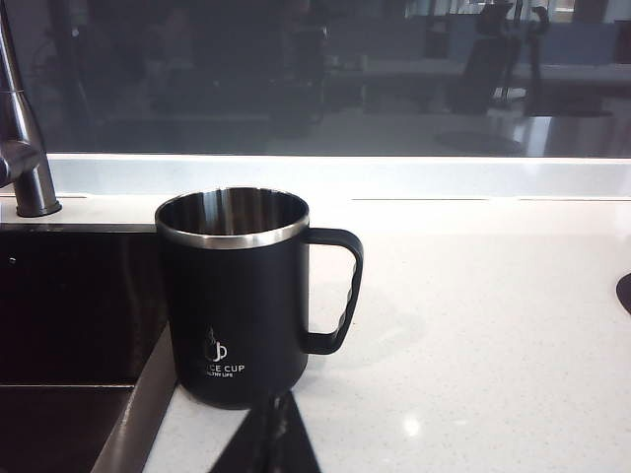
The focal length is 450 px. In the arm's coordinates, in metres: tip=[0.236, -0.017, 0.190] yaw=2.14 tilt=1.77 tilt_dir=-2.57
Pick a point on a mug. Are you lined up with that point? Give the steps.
Mug: at (237, 295)
Going straight down, the gripper lands: below the picture
Offset right in the picture ≈ -0.034 m
Offset up in the picture ≈ 0.121 m
Picture right, in the arm's axes = (cos(yaw), sin(yaw)) = (cos(2.14), sin(2.14)) = (-0.539, 0.842)
Picture up, in the arm's axes = (-sin(yaw), cos(yaw)) = (-0.842, -0.539)
Move = offset right × picture right + offset up × picture up = -0.034 × (-0.539, 0.842) + 0.121 × (-0.842, -0.539) = (-0.084, -0.094) m
Goal = tip + move = (0.236, -0.017) + (-0.084, -0.094) = (0.152, -0.111) m
Distance to move = √((-0.084)² + (-0.094)²) = 0.126 m
Lined up (within 0.02 m)? 0.126 ≥ 0.02, so no
